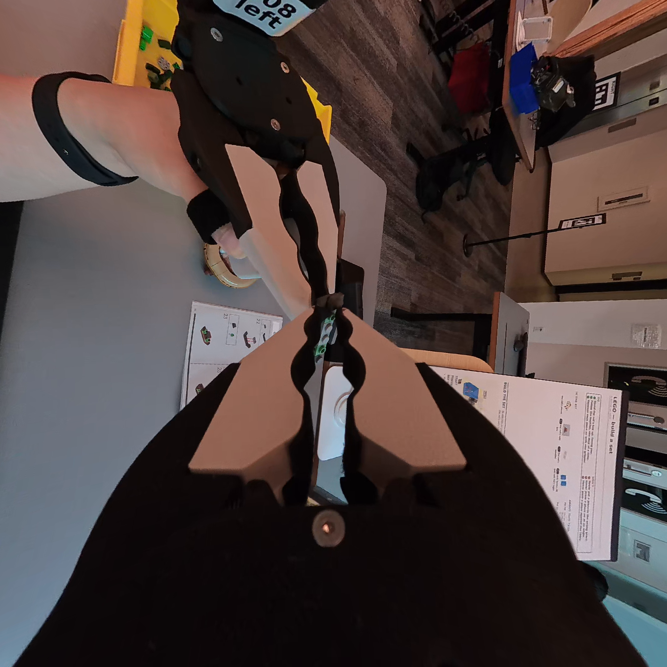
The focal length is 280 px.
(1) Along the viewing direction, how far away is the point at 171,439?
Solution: Roughly 0.071 m.
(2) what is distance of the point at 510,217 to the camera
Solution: Roughly 4.273 m.
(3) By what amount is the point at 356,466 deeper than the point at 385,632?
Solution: Roughly 0.036 m.
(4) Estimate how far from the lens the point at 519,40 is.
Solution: Roughly 1.681 m.
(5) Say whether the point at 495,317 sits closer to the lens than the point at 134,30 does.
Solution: No.
